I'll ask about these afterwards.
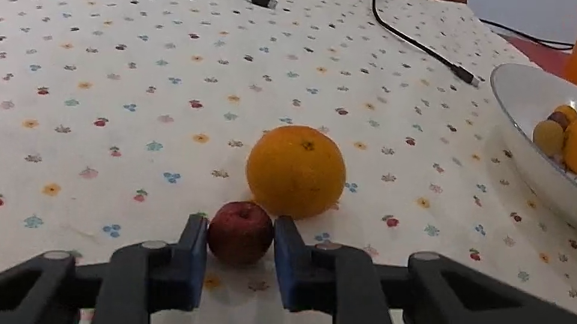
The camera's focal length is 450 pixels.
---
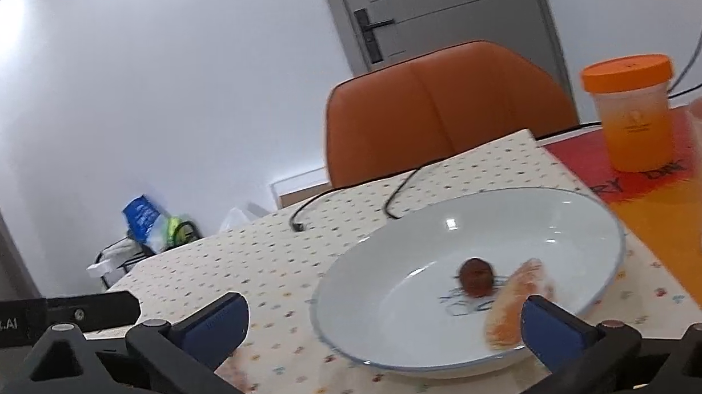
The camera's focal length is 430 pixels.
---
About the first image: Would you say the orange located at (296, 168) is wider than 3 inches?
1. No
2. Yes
1
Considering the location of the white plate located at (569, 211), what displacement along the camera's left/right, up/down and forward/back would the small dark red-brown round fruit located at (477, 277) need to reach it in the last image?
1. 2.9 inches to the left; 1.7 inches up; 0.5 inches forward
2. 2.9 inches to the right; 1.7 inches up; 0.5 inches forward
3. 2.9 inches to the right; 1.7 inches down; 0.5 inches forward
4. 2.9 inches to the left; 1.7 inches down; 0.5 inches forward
2
